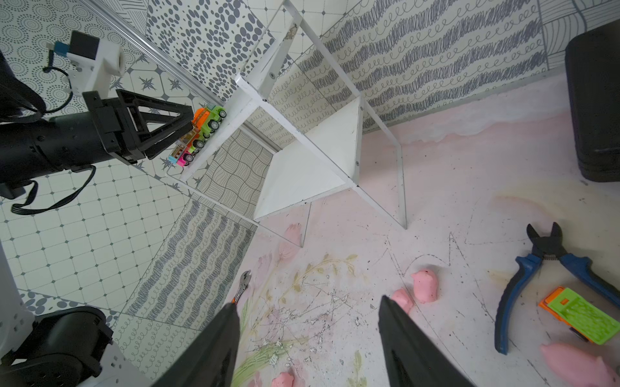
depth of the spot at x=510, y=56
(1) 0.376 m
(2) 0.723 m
(1) 0.376 m
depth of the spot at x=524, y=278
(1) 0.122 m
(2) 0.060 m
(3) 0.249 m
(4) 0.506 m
(3) 0.249 m
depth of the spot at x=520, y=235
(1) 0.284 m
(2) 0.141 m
(1) 0.284 m
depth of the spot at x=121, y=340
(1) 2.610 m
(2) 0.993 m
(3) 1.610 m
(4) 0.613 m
(4) 0.613 m
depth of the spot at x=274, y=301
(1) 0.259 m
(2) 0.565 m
(2) 0.565 m
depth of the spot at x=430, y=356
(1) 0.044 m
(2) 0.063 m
(2) 0.063 m
